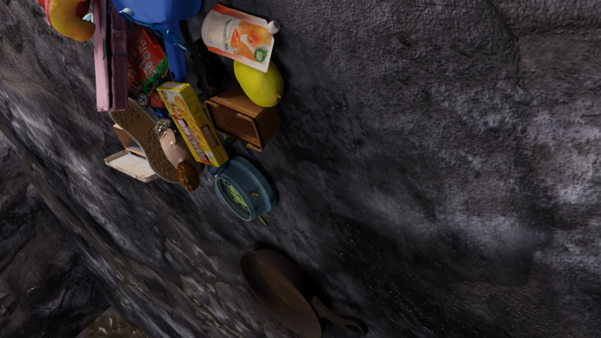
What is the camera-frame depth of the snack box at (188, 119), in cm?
99.5
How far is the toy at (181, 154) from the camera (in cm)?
111.9
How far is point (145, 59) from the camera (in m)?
1.030
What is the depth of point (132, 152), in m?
1.333
